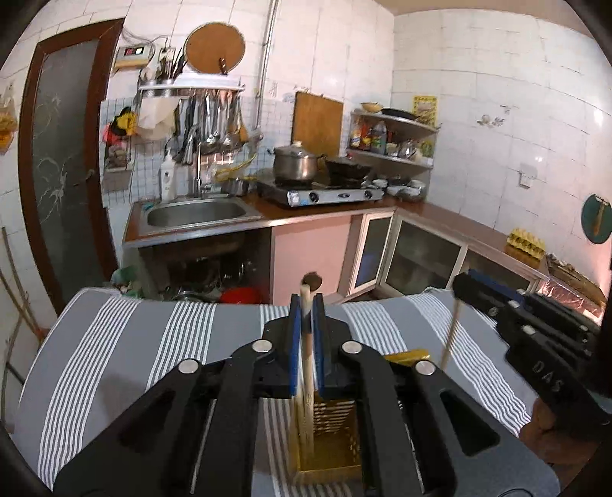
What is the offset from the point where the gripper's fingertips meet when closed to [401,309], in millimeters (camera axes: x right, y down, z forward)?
(214, 113, 356)

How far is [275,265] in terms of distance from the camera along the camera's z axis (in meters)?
1.109

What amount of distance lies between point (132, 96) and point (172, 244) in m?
0.857

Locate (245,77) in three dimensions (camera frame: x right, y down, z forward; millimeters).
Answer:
(-356, -992, 1112)

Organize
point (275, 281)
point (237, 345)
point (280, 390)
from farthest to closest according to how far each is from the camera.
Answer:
point (275, 281) → point (237, 345) → point (280, 390)

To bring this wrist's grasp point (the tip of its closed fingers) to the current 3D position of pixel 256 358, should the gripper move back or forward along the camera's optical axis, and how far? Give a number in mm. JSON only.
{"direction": "back", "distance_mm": 59}

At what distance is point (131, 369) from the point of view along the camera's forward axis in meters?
0.255

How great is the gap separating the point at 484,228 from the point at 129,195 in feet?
7.445

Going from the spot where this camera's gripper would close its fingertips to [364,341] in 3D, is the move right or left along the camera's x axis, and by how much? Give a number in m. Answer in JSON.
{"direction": "right", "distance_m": 0.108}

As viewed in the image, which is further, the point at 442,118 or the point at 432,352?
the point at 442,118

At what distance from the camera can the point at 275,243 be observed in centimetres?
105.6

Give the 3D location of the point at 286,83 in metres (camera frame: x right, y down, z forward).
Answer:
(-0.126, -1.045, 1.272)

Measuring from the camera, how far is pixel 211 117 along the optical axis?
1.048m

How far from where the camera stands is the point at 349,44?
1367mm

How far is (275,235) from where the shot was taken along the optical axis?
3.412ft

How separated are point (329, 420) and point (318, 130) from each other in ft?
5.485

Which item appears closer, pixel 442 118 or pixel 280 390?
pixel 280 390

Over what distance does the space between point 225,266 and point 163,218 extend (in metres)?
0.531

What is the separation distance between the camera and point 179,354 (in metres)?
0.314

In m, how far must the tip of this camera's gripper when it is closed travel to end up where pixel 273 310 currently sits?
0.349

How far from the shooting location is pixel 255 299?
1.226 m

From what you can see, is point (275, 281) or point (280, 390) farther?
point (275, 281)

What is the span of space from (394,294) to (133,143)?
1.919m

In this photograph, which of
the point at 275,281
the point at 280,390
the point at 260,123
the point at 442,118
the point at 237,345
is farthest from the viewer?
the point at 442,118

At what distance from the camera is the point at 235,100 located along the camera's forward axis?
1.113 m

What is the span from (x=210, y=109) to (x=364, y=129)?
47.66 inches

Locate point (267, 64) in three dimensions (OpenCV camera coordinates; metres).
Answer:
(-0.234, -1.113, 1.134)
